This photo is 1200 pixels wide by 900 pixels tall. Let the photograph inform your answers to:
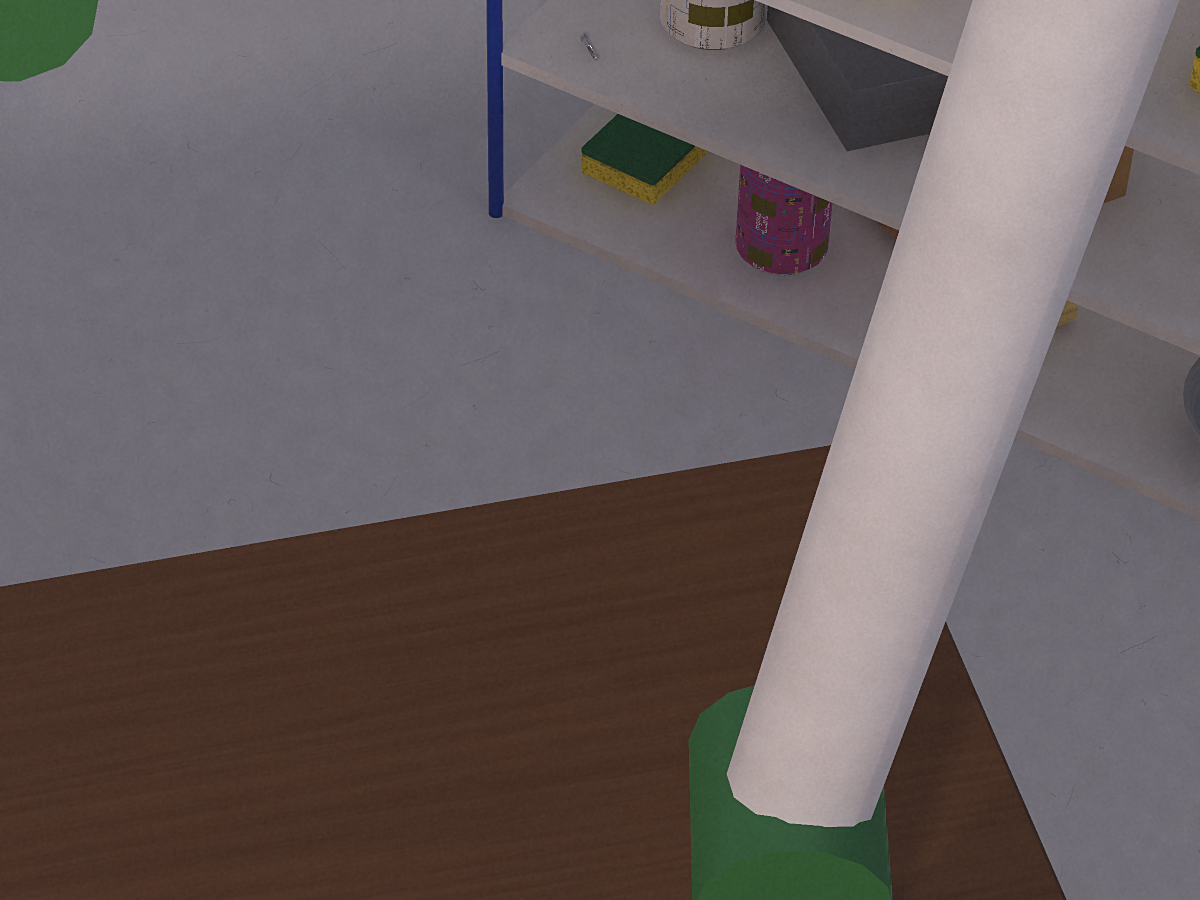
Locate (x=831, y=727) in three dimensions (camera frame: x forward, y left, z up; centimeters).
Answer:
(88.2, -6.5, -7.8)

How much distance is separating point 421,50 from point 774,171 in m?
0.471

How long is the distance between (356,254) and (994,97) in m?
1.809

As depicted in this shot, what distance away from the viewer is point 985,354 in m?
0.777

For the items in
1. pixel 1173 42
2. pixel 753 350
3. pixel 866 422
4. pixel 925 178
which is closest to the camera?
pixel 925 178

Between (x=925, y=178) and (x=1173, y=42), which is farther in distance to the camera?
(x=1173, y=42)

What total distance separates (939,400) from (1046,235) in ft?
0.194

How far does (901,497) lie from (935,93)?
1560 mm

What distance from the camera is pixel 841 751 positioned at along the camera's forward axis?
889 mm

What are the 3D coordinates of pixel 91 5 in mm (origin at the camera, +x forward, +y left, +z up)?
(796, 129, 112)

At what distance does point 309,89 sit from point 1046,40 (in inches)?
78.22

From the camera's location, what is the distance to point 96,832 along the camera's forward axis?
114.3 cm

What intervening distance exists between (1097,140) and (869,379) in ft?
0.333

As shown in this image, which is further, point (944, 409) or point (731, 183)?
point (731, 183)

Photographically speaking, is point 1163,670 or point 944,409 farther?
point 1163,670

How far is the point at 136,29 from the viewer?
2.708m

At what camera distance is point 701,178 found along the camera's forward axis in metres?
2.566

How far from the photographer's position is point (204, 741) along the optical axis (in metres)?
1.174

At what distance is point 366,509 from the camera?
2317 mm

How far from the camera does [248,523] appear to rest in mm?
2305

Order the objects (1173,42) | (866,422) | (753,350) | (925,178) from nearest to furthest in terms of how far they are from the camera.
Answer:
(925,178) → (866,422) → (1173,42) → (753,350)

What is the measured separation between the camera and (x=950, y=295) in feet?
2.518

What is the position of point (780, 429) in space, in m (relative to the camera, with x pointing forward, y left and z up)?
(2.382, -0.137, 0.016)
